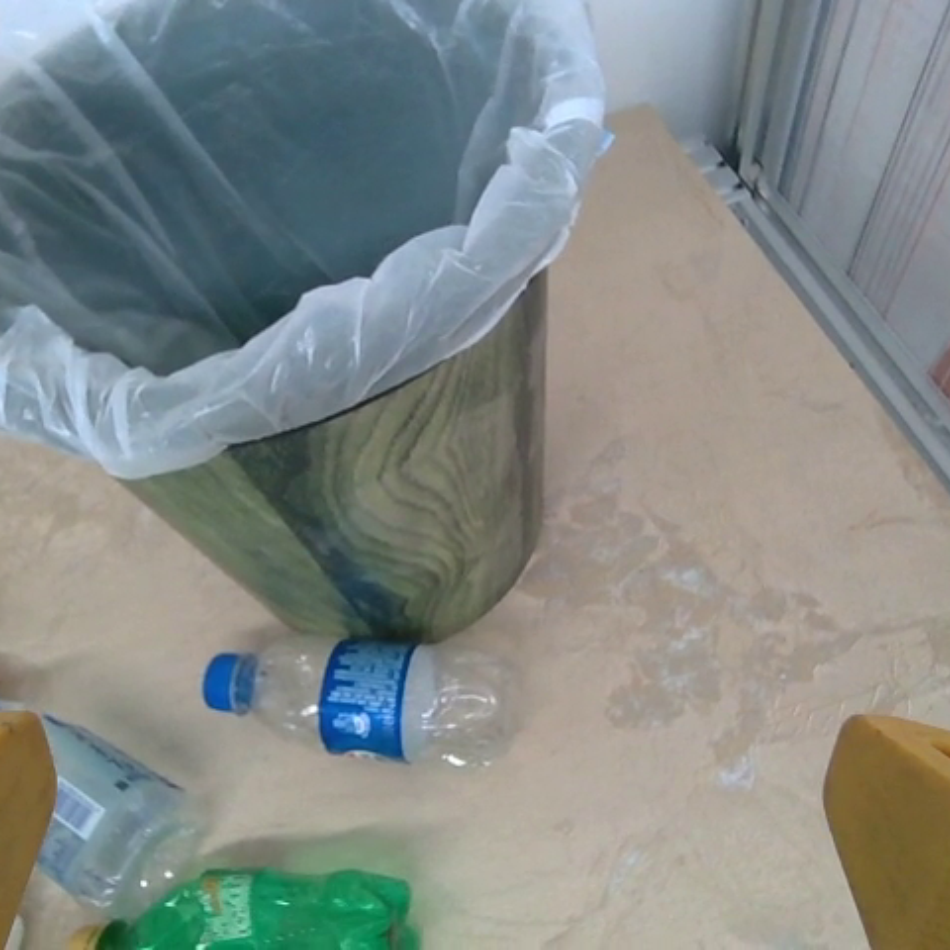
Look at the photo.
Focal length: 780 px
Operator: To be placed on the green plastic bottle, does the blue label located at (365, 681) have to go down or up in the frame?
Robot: Down
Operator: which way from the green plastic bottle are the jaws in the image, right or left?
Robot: Right
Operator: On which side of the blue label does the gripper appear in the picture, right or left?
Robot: Right
